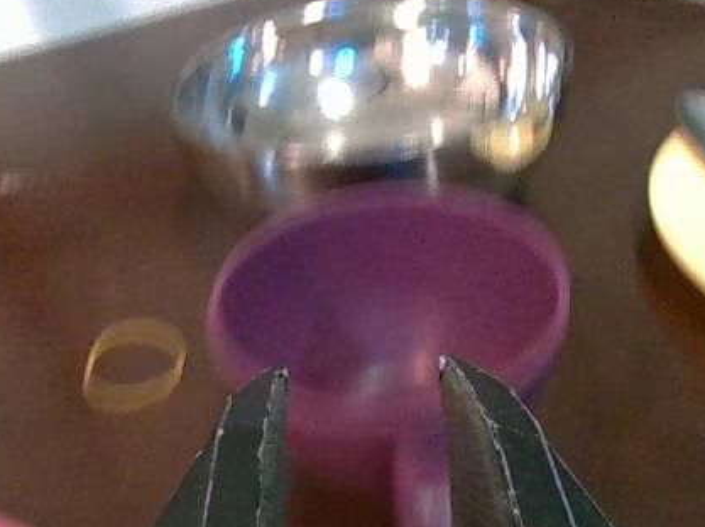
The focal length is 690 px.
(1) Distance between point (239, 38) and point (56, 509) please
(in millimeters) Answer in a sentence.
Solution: My estimate is 250 mm.
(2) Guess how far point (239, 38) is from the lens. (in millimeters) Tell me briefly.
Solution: Approximately 364 mm.
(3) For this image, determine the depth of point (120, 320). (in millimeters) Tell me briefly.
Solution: About 290 mm.
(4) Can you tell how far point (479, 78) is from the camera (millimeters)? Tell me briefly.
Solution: Roughly 343 mm from the viewpoint.
